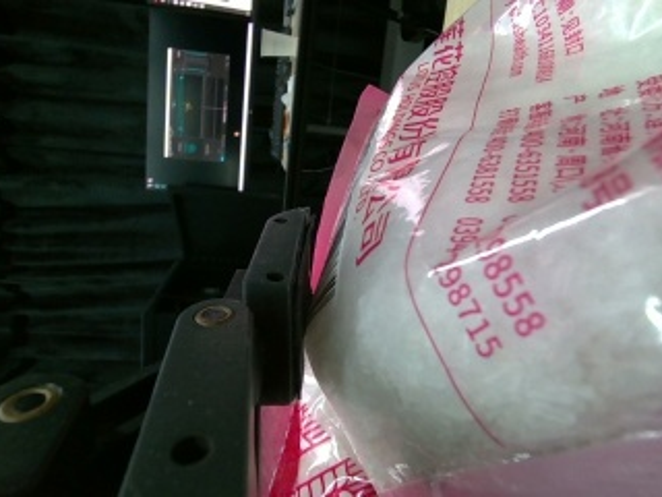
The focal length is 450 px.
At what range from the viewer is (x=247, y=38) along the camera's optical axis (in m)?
1.740

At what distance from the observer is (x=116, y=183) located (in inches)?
86.35

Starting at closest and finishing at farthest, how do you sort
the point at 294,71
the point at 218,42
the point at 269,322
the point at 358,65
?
1. the point at 269,322
2. the point at 294,71
3. the point at 218,42
4. the point at 358,65

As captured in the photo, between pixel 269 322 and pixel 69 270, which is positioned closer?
pixel 269 322

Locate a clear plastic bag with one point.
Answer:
(569,257)

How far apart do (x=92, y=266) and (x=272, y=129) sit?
47.54 inches

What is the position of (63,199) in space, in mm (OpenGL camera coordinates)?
(-1289, 234, -2193)

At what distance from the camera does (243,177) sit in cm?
188.4

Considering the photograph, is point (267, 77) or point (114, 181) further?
point (114, 181)

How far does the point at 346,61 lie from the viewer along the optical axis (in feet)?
6.722

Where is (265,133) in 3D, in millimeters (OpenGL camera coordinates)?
(-267, 473, -1862)

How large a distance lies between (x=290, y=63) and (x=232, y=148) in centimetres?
56.1

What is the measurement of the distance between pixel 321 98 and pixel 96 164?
1117 millimetres

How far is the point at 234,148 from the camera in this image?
1.852 meters

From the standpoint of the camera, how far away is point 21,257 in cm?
225.0

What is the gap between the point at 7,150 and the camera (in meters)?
2.119

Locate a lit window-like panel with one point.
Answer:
[205,102]

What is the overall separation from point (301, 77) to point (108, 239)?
4.859 ft

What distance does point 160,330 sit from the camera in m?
1.708
